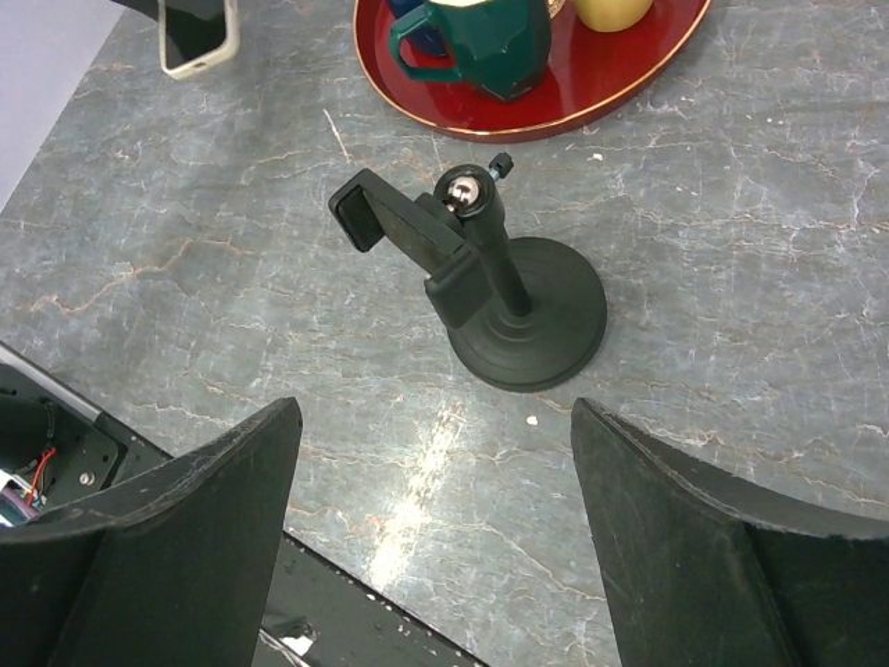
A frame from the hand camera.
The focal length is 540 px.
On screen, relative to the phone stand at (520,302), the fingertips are lower.
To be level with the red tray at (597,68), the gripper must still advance 349 millimeters.
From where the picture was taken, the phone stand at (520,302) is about 345 millimeters away.
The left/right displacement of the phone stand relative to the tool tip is 53 millimeters to the right.
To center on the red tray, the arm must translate right.
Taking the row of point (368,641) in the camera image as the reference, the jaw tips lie above it.
